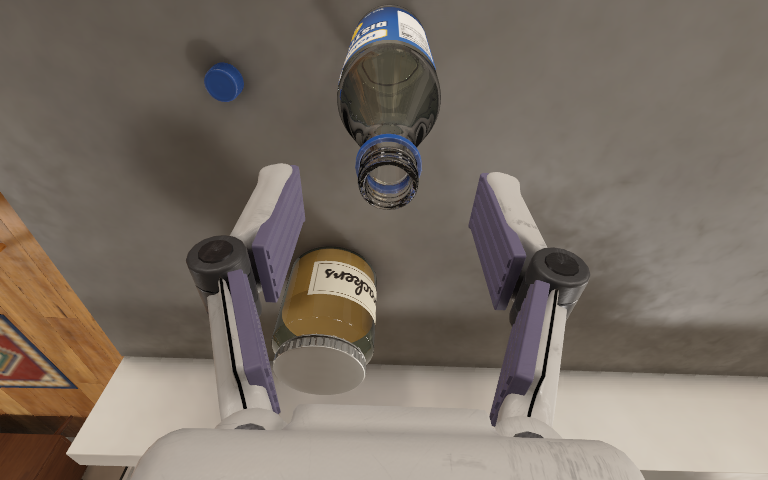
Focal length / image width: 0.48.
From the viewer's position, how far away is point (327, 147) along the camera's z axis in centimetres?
40.9

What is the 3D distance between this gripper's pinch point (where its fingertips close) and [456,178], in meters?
0.312

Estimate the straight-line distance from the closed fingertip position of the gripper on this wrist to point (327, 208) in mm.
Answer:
334

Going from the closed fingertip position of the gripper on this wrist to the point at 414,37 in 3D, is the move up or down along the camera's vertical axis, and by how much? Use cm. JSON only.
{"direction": "up", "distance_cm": 12.2}

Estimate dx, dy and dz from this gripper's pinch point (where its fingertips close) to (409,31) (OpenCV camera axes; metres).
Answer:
(0.015, -0.130, 0.118)

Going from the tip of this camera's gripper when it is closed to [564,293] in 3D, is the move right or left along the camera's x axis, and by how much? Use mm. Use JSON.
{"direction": "right", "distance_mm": 44}

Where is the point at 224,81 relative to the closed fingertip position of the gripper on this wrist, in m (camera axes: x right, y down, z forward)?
(-0.147, -0.135, 0.212)

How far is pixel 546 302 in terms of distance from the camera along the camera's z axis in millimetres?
91

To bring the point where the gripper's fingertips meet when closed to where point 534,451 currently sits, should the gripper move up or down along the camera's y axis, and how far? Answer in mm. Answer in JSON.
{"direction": "down", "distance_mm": 39}

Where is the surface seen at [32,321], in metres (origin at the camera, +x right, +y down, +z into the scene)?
(-1.954, 0.453, 2.114)

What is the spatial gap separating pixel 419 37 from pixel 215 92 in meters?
0.205

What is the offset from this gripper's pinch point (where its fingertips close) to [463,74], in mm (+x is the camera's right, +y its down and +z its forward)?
(73, -146, 222)

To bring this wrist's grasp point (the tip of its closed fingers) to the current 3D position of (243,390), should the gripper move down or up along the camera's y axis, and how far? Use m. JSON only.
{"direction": "down", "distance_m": 0.041}

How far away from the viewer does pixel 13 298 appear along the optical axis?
198.7cm

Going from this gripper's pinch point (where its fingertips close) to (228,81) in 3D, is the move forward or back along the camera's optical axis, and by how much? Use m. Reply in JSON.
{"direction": "forward", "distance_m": 0.212}

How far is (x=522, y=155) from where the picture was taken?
41.2cm

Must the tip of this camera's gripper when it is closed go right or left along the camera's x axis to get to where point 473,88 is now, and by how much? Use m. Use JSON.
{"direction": "right", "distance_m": 0.085}

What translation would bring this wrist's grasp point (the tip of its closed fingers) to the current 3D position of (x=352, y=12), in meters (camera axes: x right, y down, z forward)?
(-0.029, -0.185, 0.190)

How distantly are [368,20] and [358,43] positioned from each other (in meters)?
0.056
